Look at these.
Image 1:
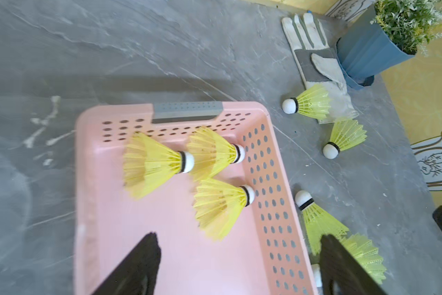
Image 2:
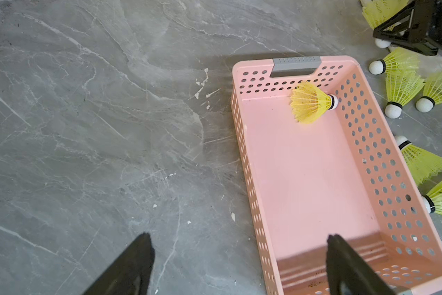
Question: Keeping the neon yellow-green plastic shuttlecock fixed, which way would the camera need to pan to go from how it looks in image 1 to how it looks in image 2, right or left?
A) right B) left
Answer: B

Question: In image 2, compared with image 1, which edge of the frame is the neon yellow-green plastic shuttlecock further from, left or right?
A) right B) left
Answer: B

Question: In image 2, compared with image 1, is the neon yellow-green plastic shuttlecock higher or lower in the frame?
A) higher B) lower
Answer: A

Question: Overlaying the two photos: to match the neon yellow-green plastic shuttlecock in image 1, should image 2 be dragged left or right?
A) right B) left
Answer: B

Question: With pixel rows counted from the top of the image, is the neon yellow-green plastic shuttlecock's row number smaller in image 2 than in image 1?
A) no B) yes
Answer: B

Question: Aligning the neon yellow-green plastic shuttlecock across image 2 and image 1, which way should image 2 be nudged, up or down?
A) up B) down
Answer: B

